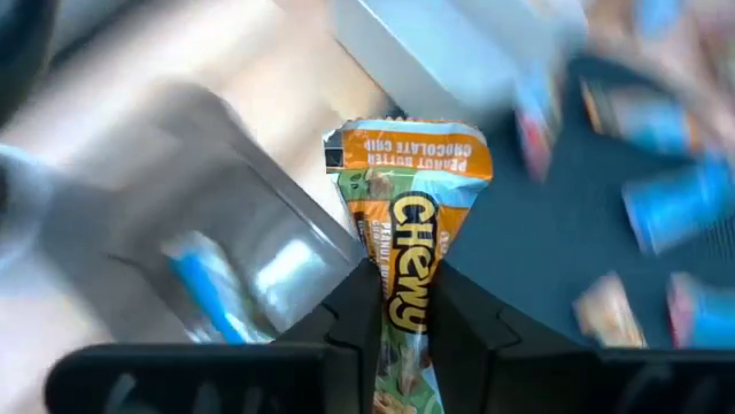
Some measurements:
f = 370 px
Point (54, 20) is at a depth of 0.32 meters.
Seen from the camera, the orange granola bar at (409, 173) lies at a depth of 0.09 meters.
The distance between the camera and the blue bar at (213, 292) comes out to 0.26 meters.
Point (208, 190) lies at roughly 0.30 meters from the camera.
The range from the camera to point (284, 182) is 0.31 meters.
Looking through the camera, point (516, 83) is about 0.34 meters away.
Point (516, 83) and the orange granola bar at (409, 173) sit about 0.30 meters from each other.
